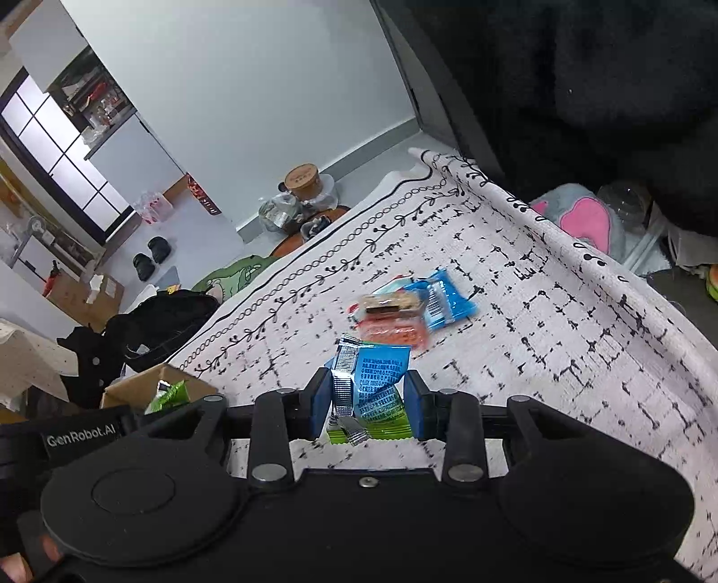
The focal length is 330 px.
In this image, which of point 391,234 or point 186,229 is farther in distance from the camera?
point 186,229

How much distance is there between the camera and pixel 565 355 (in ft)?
0.752

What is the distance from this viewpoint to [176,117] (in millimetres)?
927

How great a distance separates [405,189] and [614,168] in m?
0.251

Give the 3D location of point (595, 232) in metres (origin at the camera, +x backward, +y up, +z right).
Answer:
(-0.241, 0.054, 0.198)

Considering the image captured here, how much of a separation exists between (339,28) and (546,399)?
4.301 ft

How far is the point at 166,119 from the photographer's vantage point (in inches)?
36.00

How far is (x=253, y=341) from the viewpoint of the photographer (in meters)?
0.380

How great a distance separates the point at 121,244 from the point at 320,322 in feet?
9.105

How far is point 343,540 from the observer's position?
41mm

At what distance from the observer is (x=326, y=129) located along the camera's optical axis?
1.224 meters

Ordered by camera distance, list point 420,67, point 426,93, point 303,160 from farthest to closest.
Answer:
point 303,160
point 426,93
point 420,67

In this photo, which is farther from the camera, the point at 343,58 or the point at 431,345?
the point at 343,58

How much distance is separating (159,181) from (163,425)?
2.593 metres

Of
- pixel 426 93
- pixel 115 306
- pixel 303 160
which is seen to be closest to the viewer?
pixel 426 93

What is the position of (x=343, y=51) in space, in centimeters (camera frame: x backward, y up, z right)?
(-101.9, 91.8, -9.4)

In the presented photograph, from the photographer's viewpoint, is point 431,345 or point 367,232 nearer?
point 431,345

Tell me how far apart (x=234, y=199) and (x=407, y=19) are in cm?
119.8

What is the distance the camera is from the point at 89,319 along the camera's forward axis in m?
1.413

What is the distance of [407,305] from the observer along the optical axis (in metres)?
0.292

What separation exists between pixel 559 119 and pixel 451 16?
0.451 ft

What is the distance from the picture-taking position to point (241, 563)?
0.034 metres

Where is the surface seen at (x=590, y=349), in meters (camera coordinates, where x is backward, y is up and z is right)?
(-0.222, -0.043, 0.176)
